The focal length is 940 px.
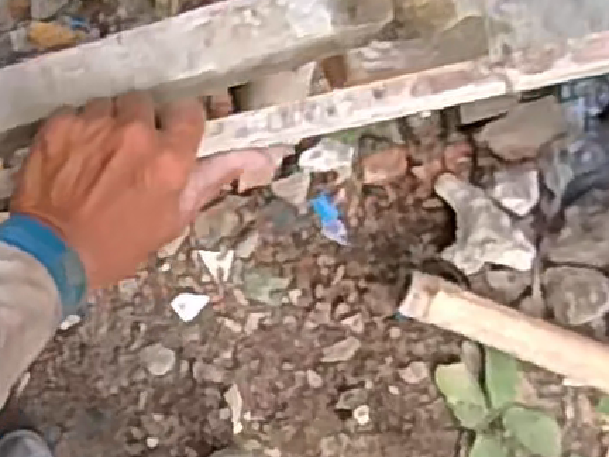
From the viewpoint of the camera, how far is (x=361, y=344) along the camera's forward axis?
137.1 cm

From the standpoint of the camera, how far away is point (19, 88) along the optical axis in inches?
21.18

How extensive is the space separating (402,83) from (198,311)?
0.822m

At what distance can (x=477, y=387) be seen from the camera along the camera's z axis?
1384 millimetres

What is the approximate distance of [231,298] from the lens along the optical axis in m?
1.344

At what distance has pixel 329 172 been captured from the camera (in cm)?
137.3

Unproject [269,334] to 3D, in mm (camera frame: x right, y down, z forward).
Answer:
(-54, 149, 1353)

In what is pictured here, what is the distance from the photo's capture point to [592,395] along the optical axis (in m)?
1.422

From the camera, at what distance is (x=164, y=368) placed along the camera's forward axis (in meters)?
1.309

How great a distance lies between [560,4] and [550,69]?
43.4 cm

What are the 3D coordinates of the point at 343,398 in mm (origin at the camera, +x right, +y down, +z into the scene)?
(43, 233, 1353)

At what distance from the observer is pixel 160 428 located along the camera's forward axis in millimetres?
1298

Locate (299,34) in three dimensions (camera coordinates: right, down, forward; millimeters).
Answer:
(-7, -112, 569)

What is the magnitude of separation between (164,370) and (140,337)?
5.6cm

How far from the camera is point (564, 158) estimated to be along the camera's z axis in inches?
54.89

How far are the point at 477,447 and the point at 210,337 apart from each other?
38.3 cm
